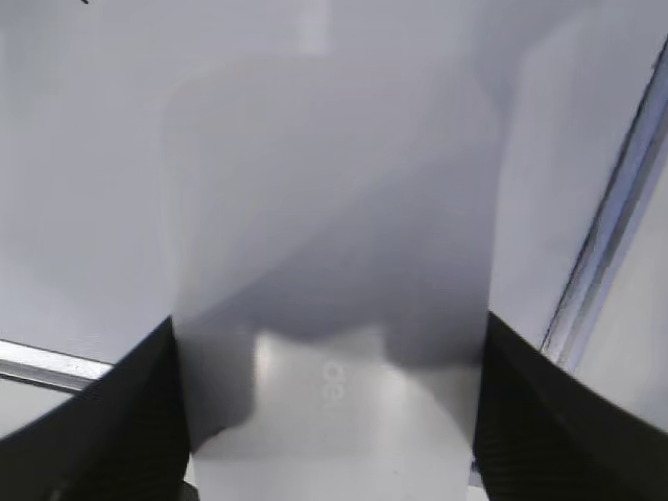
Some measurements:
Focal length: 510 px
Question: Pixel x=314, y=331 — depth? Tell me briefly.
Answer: The depth is 11 cm.

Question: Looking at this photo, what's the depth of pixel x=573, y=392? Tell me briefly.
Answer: Depth: 8 cm.

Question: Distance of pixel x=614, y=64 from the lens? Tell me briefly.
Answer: Roughly 21 cm from the viewpoint.

